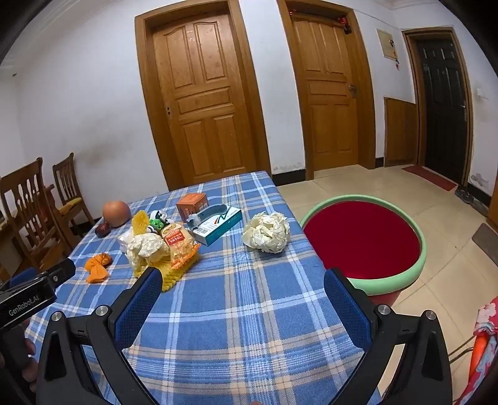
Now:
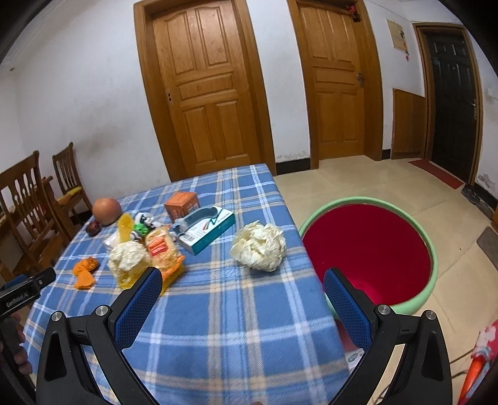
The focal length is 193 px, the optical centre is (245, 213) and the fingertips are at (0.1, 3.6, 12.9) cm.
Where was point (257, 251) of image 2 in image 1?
[266, 234]
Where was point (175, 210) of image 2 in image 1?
[187, 209]
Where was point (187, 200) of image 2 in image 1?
[198, 199]
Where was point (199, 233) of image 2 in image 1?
[211, 226]
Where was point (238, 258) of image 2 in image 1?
[249, 243]
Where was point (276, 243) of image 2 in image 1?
[282, 226]
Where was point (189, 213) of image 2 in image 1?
[201, 210]
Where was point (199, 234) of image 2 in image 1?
[211, 227]
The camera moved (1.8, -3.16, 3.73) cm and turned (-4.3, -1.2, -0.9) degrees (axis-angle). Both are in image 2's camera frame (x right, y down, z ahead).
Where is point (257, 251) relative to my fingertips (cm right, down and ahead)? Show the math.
Match in image 1: (266, 234)
Lens distortion: small
With the camera's turn undone = (266, 234) rotated by (4.3, 1.2, 0.9) degrees = (270, 220)
Shift in y = 220 − 251 = -31 px
Pixels from centre = 220 − 213 = 7 px
Depth = (focal length × move down − pixels from centre × move ahead) ÷ shift = (193 × (-3.16) − 7 × 3.73) ÷ (-31) = (-609.88 − 26.11) ÷ (-31) = -635.99 ÷ (-31) = 20.5 cm
Right of the camera = (x − centre x) × depth ÷ focal length = (257 − 245) × 20.5 ÷ 193 = 1.3 cm
Down from the camera = (y − centre y) × depth ÷ focal length = (251 − 213) × 20.5 ÷ 193 = 4.0 cm
From the fingertips = (right, down, depth) − fingertips = (1.3, 4.0, 20.5) − (0.1, 3.6, 12.9) = (1.2, 0.4, 7.6) cm
Would closing now pinch that exact spot? no
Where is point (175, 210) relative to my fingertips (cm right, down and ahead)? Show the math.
Match in image 1: (187, 209)
Lens distortion: too large to triangulate
Estimated depth ≈ 31.4 cm
Right of the camera ≈ -11.9 cm
Down from the camera ≈ -0.4 cm
From the fingertips = (right, down, depth) − fingertips = (-11.9, -0.4, 31.4) − (0.1, 3.6, 12.9) = (-12.0, -4.0, 18.5) cm
Would closing now pinch that exact spot? no
